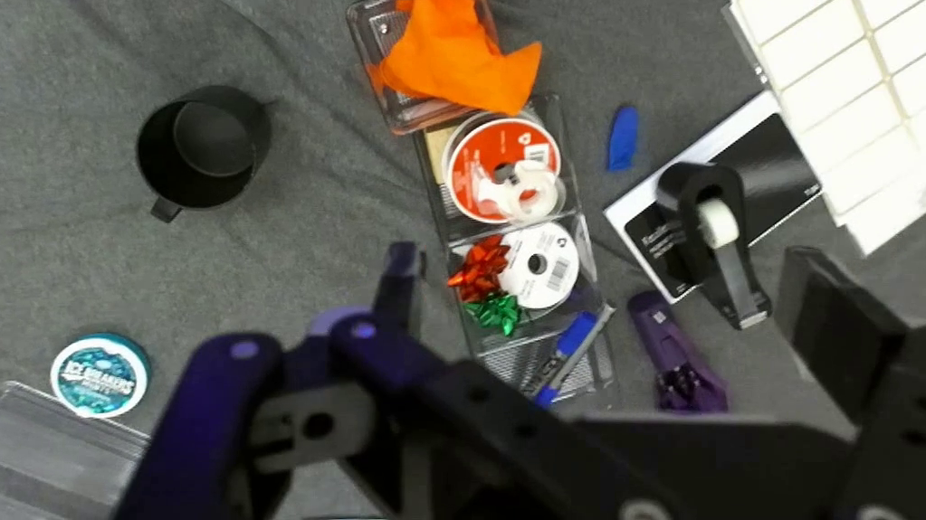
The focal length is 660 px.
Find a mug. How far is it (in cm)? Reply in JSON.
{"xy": [205, 137], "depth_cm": 53.7}
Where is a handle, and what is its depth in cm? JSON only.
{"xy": [164, 209], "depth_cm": 49.3}
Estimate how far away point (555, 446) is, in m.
0.080
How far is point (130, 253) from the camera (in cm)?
58.3
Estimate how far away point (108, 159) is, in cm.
55.8
